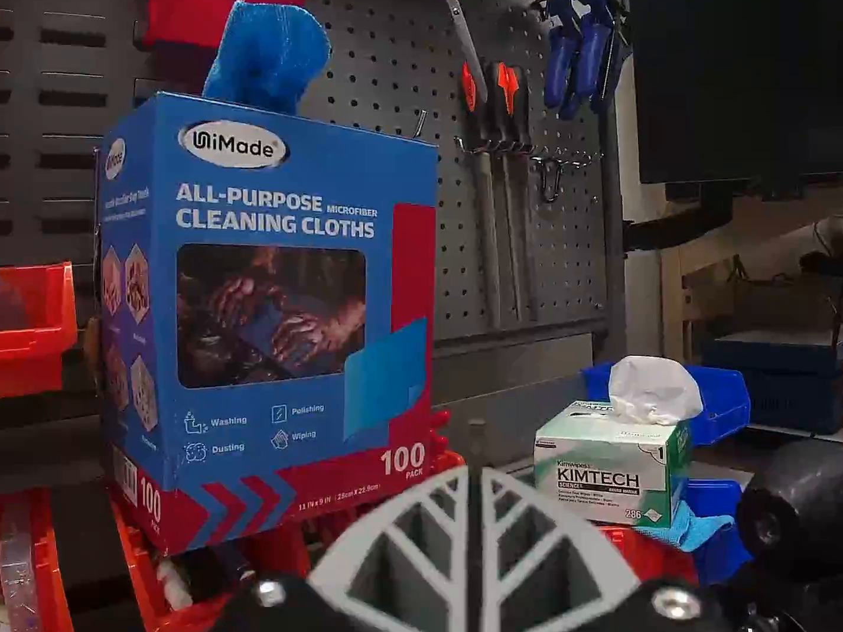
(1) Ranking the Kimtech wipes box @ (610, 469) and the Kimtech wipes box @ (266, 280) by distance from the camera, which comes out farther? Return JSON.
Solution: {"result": "Kimtech wipes box @ (610, 469)"}
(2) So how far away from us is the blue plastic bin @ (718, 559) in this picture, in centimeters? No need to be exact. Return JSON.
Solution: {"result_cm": 45}
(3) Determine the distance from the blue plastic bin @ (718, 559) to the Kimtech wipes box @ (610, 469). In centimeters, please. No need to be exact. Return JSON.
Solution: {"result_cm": 11}
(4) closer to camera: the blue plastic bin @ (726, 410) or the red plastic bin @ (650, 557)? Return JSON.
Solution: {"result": "red plastic bin"}
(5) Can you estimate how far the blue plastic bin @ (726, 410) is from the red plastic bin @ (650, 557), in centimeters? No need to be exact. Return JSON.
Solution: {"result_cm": 28}
